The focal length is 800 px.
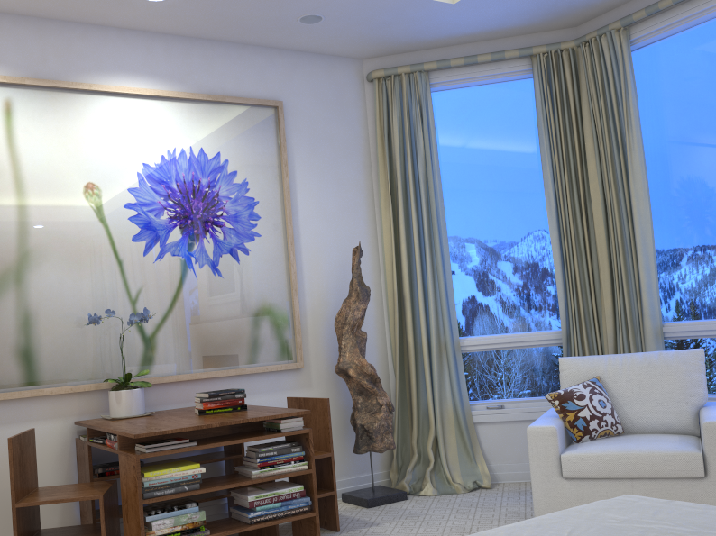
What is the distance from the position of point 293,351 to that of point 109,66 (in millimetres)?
1723

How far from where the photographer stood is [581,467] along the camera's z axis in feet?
10.6

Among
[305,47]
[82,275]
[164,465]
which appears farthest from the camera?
[305,47]

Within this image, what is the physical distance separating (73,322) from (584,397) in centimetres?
234

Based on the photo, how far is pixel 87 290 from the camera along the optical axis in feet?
12.2

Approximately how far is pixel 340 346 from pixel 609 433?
4.72ft

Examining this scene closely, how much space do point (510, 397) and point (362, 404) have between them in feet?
2.86

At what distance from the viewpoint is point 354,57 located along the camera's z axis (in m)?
4.70

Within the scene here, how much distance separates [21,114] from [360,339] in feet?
6.55

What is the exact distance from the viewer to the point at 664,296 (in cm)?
420

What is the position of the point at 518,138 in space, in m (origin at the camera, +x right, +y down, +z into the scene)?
(0.92, -0.74, 4.63)

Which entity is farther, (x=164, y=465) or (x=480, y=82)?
(x=480, y=82)

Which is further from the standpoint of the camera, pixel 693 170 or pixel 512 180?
pixel 512 180

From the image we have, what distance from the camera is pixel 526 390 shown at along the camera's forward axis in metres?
4.48

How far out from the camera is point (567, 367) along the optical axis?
376 cm

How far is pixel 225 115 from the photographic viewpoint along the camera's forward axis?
421 centimetres

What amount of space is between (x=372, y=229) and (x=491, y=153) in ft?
2.67

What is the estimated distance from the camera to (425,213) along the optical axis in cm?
454

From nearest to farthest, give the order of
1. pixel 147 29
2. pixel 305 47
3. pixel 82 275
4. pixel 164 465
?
pixel 164 465 < pixel 82 275 < pixel 147 29 < pixel 305 47

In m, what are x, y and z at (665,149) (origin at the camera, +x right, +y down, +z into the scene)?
(1.58, -0.60, 4.17)

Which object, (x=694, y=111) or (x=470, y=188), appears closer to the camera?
(x=694, y=111)

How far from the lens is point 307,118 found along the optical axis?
4492 millimetres

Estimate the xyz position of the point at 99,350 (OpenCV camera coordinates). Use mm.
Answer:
(-1215, 390, 3709)
